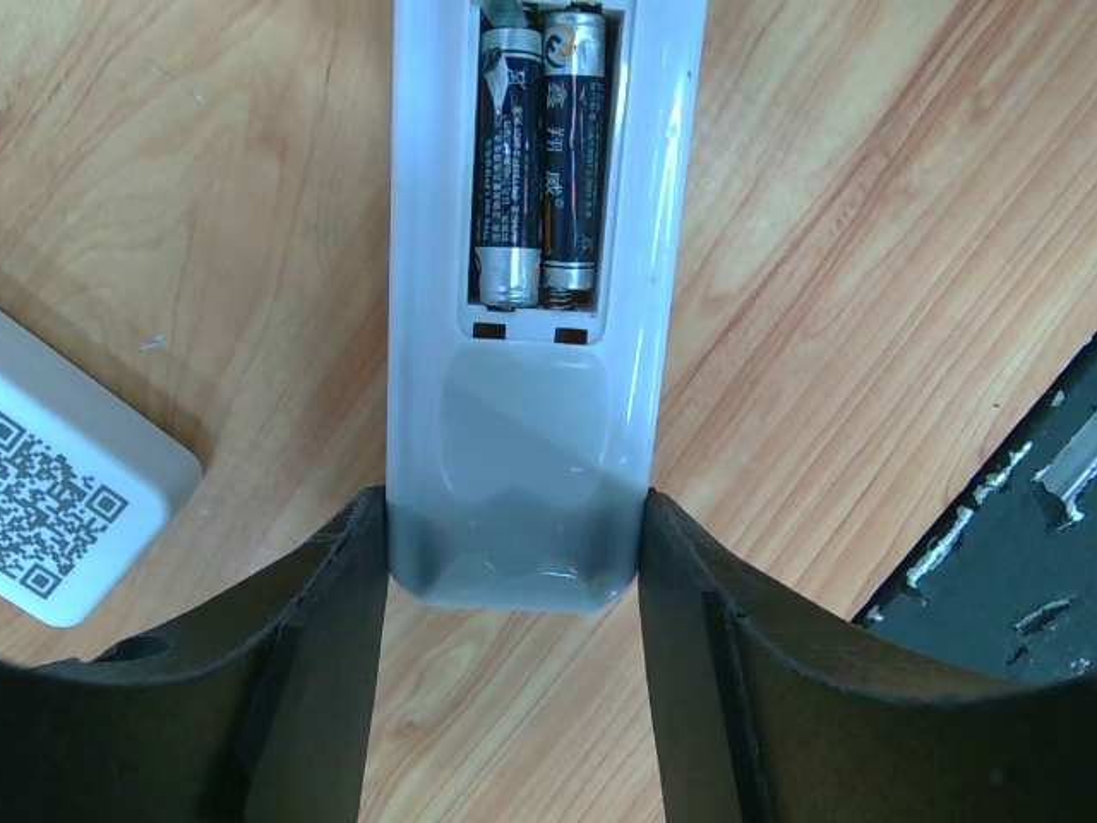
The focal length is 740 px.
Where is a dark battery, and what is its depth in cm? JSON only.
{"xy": [511, 47], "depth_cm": 11.2}
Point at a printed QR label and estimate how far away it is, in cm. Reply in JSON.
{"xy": [2, 492], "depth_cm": 12.4}
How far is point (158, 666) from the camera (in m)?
0.065
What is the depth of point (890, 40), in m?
0.135
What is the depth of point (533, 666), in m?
0.168
